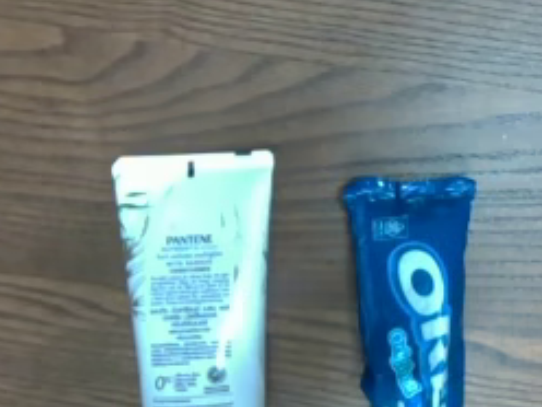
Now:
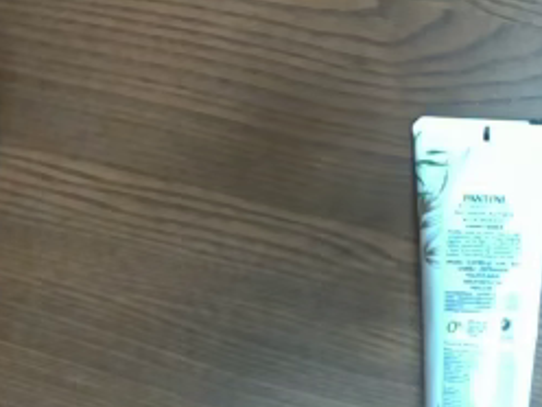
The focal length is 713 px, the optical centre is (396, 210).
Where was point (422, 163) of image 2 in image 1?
[123, 206]
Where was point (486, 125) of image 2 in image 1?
[189, 160]
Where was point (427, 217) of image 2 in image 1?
[130, 265]
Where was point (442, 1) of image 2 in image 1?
[132, 32]
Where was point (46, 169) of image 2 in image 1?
out of view
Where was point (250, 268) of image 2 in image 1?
out of view
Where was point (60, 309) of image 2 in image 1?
out of view
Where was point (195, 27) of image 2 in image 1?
out of view
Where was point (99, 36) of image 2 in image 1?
out of view
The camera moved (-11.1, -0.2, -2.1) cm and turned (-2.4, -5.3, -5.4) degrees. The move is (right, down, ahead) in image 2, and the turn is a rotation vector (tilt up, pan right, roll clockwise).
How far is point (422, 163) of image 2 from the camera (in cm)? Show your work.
Match in image 1: (123, 206)
Lens distortion: small
With the camera's turn undone = (123, 206) rotated by (2.4, 5.3, 5.4) degrees = (199, 155)
Parallax in x = 199 - 422 = -223 px
Pixels from centre = 199 - 396 = -197 px
Depth = (focal length * move right - pixels from centre * move ahead) / parallax = (713 * (-11.1) - (-197) * (-2.1)) / (-223) = (-7914.3 - 413.7) / (-223) = -8328 / (-223) = 37.3 cm
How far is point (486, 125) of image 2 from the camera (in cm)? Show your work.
Match in image 1: (189, 160)
Lens distortion: small
With the camera's turn undone = (189, 160) rotated by (2.4, 5.3, 5.4) degrees = (265, 115)
Parallax in x = 265 - 486 = -221 px
Pixels from centre = 265 - 396 = -131 px
Depth = (focal length * move right - pixels from centre * move ahead) / parallax = (713 * (-11.1) - (-131) * (-2.1)) / (-221) = (-7914.3 - 275.1) / (-221) = -8189.4 / (-221) = 37.1 cm
